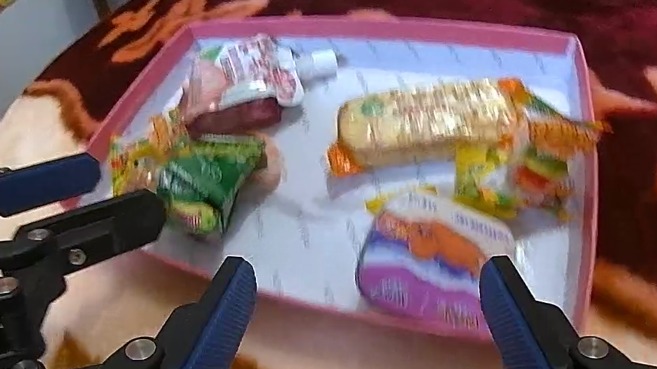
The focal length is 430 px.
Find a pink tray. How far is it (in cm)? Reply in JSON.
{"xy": [575, 186], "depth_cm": 18.2}
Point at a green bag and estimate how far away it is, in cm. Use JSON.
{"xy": [206, 183], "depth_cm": 19.9}
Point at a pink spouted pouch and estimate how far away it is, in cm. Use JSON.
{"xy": [247, 79], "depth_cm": 24.5}
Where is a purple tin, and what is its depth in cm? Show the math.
Position in the image: (432, 263)
Endpoints: (414, 320), (453, 201)
Span in pixels = √((453 − 414)² + (320 − 201)²) = 125 px
Actual span ≈ 4.8 cm
Distance from the camera = focal length × actual span / span in pixels = 430 × 4.8 / 125 = 16.5 cm
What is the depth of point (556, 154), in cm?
16.8
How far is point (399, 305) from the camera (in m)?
0.150
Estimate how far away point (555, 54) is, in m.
0.235
